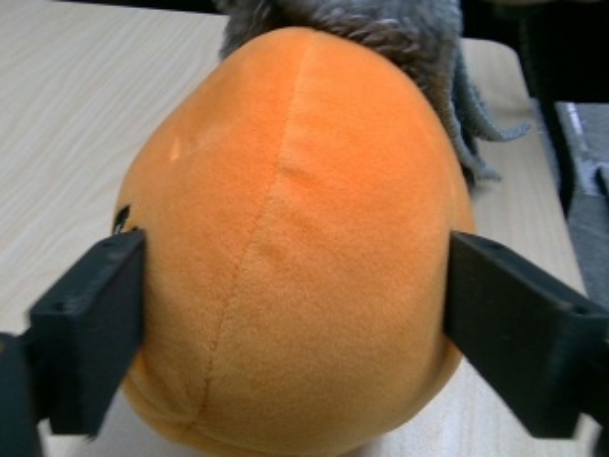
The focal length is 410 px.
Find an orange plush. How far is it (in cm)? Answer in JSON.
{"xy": [294, 198], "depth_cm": 7.9}
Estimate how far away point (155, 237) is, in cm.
8.8
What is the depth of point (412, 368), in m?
0.084
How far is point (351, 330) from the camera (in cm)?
7.7
